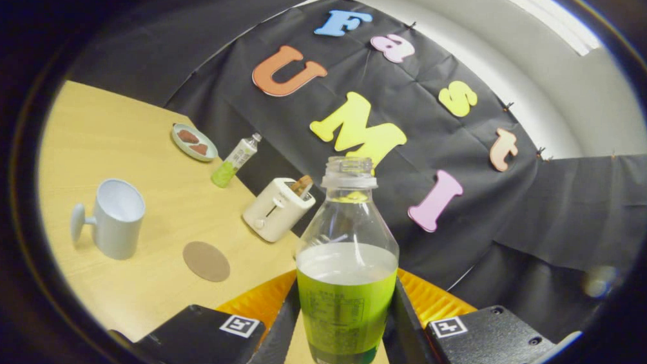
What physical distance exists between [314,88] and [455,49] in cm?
94.9

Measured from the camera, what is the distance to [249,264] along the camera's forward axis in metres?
0.437

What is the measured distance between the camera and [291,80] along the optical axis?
0.834 metres

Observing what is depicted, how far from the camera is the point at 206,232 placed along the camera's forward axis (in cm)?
41.9

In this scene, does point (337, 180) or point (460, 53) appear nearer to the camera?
point (337, 180)

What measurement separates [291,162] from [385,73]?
25.61 inches

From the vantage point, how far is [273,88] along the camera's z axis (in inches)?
32.87

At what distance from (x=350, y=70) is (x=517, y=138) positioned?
101.8 cm

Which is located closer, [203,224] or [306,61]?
[203,224]

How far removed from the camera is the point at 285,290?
11.0 cm

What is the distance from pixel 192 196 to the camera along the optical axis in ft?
1.611

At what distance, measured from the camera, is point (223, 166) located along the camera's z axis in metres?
0.623

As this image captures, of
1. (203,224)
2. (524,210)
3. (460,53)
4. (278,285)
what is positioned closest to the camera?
(278,285)

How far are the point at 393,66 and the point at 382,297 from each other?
107.0 centimetres

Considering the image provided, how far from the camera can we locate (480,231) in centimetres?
75.1

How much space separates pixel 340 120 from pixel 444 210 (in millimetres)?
635

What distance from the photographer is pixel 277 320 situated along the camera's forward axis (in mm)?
79

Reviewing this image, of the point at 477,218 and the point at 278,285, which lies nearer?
the point at 278,285

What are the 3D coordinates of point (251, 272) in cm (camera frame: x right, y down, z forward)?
(-17.3, 23.4, 41.2)

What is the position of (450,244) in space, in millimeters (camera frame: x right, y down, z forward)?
(567, 326, 769)

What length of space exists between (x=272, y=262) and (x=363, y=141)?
61.3 cm

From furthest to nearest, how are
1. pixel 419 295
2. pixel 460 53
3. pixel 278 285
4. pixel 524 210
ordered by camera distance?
pixel 460 53 → pixel 524 210 → pixel 278 285 → pixel 419 295

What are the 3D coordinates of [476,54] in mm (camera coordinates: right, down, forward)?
(939, -976, 796)
